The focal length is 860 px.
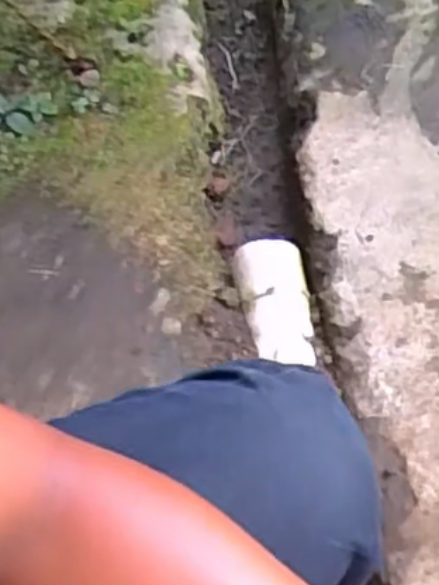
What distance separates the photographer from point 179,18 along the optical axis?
127.1 centimetres

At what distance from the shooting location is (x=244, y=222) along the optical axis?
46.32 inches

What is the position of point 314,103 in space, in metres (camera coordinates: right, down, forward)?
(0.125, -0.249, 1.124)

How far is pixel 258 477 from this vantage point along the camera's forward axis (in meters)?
0.473

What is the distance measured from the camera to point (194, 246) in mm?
1128

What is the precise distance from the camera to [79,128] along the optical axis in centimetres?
115.1

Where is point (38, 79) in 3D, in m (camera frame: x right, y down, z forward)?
(-0.243, -0.291, 1.208)

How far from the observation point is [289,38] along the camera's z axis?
4.168ft

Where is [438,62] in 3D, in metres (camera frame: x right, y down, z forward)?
(0.309, -0.325, 1.189)

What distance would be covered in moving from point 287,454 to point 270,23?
0.979 metres

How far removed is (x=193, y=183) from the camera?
1.159m

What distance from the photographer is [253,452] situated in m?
0.475

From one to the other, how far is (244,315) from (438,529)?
32.9 centimetres

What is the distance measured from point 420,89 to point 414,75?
2.6cm

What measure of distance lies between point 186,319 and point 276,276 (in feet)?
0.397

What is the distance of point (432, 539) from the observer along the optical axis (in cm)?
81.0
